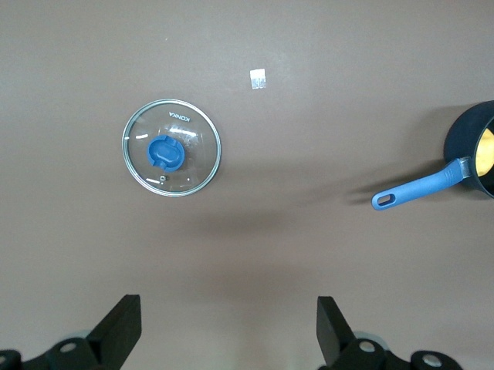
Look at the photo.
Input: How far are you from the lid? Measure from the fingertips. I need it in cm.
Output: 36.1 cm.
